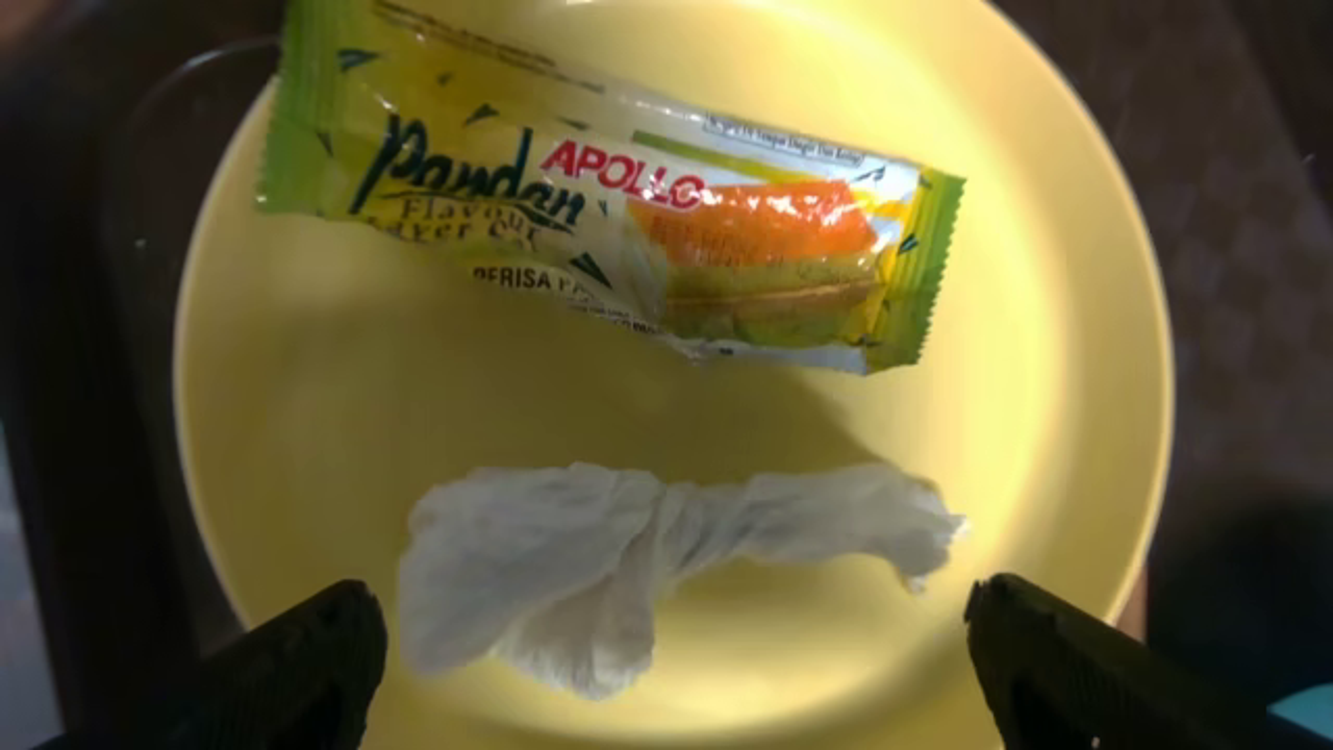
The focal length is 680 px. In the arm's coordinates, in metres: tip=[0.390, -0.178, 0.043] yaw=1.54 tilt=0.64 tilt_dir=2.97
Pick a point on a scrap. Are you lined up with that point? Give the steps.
Scrap: at (625, 559)
Going straight down, the gripper lands at: (651, 592)
Gap right in the picture ≈ -0.005 m
Gap up in the picture ≈ 0.006 m
Picture right, in the arm's axes = (cos(yaw), sin(yaw)) = (cos(1.54), sin(1.54)) = (0.031, 1.000)
Picture up, in the arm's axes = (-sin(yaw), cos(yaw)) = (-1.000, 0.031)
Move = gap right * picture right + gap up * picture up = -0.005 * (0.031, 1.000) + 0.006 * (-1.000, 0.031) = (-0.006, -0.005) m
Target = tip + move = (0.390, -0.178) + (-0.006, -0.005) = (0.384, -0.183) m
Length of the move = sqrt((-0.006)^2 + (-0.005)^2) = 0.008 m
Lined up (within 0.02 m)? 0.008 < 0.02, so yes
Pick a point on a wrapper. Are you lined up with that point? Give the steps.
Wrapper: at (625, 209)
Going straight down, the gripper lands at: (651, 592)
Gap right in the picture ≈ -0.006 m
Gap up in the picture ≈ 0.074 m
Picture right, in the arm's axes = (cos(yaw), sin(yaw)) = (cos(1.54), sin(1.54)) = (0.031, 1.000)
Picture up, in the arm's axes = (-sin(yaw), cos(yaw)) = (-1.000, 0.031)
Move = gap right * picture right + gap up * picture up = -0.006 * (0.031, 1.000) + 0.074 * (-1.000, 0.031) = (-0.074, -0.004) m
Target = tip + move = (0.390, -0.178) + (-0.074, -0.004) = (0.316, -0.182) m
Length of the move = sqrt((-0.074)^2 + (-0.004)^2) = 0.074 m
Lined up (within 0.02 m)? 0.074 >= 0.02, so no
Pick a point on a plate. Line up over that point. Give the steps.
Plate: at (1054, 313)
Going straight down, the gripper lands at: (651, 592)
Gap right in the picture ≈ 0.086 m
Gap up in the picture ≈ 0.056 m
Picture right, in the arm's axes = (cos(yaw), sin(yaw)) = (cos(1.54), sin(1.54)) = (0.031, 1.000)
Picture up, in the arm's axes = (-sin(yaw), cos(yaw)) = (-1.000, 0.031)
Move = gap right * picture right + gap up * picture up = 0.086 * (0.031, 1.000) + 0.056 * (-1.000, 0.031) = (-0.053, 0.088) m
Target = tip + move = (0.390, -0.178) + (-0.053, 0.088) = (0.337, -0.090) m
Length of the move = sqrt((-0.053)^2 + 0.088^2) = 0.103 m
Lined up already (within 0.02 m)? 0.103 >= 0.02, so no
